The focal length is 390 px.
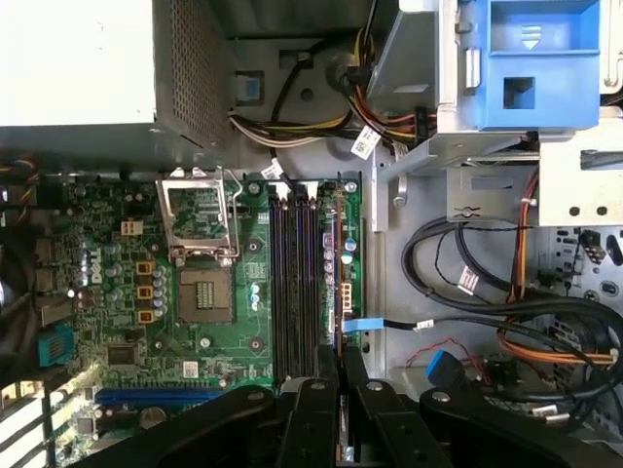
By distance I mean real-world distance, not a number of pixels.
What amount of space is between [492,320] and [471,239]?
64mm

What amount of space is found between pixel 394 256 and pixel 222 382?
16.6cm

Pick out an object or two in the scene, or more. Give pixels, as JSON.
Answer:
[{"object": "ram", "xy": [338, 283]}]

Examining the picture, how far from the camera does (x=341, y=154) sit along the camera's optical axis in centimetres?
29.5

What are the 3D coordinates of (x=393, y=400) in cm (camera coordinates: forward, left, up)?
(10.6, -2.2, -4.5)

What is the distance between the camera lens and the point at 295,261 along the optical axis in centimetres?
28.4

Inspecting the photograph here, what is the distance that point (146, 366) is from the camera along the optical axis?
296mm

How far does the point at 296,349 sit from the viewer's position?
0.946ft

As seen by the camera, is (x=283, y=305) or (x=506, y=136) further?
(x=283, y=305)

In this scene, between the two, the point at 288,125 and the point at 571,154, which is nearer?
the point at 571,154

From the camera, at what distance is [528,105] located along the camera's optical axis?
13.2 cm

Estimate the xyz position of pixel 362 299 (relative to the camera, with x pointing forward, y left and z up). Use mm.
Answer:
(294, -38, -47)

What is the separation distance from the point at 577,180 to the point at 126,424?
333 mm

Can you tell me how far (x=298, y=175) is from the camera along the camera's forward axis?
0.969 ft

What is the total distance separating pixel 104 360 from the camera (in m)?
0.30

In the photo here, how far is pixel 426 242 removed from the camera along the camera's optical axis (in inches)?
11.91

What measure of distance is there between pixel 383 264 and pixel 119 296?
0.672 feet

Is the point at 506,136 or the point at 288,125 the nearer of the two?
the point at 506,136
